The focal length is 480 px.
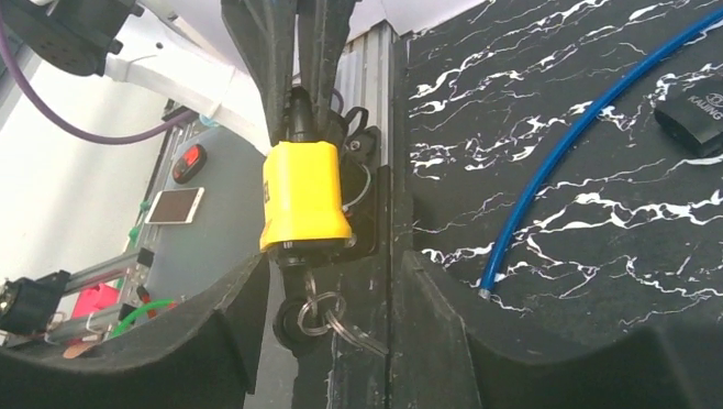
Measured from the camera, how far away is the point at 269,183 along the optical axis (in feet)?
0.523

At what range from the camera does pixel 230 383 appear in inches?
3.65

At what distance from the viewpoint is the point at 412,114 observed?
0.644m

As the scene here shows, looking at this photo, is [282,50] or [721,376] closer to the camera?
[721,376]

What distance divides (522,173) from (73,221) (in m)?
2.306

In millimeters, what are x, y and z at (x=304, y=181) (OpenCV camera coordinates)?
(-19, -7, 155)

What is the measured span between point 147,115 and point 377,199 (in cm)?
238.6

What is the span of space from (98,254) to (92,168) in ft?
1.441

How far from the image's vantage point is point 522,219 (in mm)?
478

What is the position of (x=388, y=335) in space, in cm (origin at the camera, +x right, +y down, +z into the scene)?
(2.8, 13.8, 50.7)

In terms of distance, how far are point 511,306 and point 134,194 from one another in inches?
97.22

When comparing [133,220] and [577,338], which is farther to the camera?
[133,220]

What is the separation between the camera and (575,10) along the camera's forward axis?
56.6 cm

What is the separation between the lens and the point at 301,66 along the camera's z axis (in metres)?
0.174

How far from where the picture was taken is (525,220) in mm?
476

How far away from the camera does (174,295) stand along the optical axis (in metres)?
0.768
